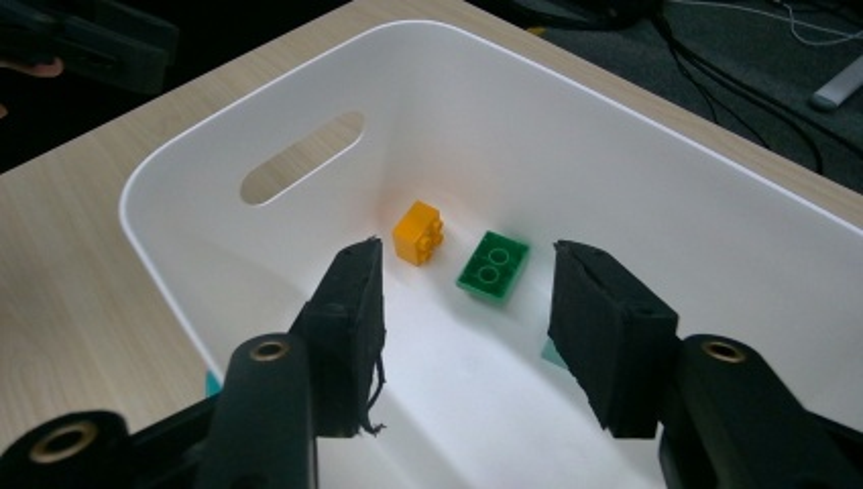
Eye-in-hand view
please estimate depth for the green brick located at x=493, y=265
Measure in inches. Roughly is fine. 11 inches
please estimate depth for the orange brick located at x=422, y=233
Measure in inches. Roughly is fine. 12 inches
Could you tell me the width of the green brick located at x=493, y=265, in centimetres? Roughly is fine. 3 centimetres
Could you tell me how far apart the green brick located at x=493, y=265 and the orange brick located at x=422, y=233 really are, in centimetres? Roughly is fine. 5 centimetres
